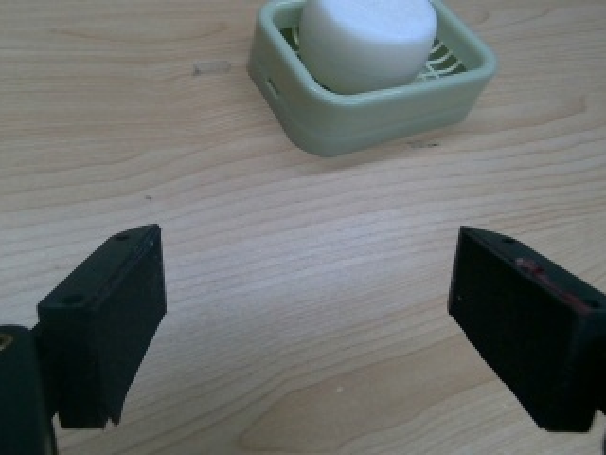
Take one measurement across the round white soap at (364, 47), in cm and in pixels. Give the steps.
Physical size ≈ 6.3 cm
Opposite edges: (300, 47), (432, 47)
Apparent size = 432 - 300 = 132 px
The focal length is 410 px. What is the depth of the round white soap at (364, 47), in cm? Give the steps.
Distance = focal length × physical size / apparent size = 410 × 6.3 / 132 = 19.6 cm
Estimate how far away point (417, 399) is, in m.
0.15
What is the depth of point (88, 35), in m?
0.23
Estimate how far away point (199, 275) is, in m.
0.17
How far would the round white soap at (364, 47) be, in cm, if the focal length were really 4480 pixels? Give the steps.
Distance = focal length × physical size / apparent size = 4480 × 6.3 / 132 = 213.8 cm
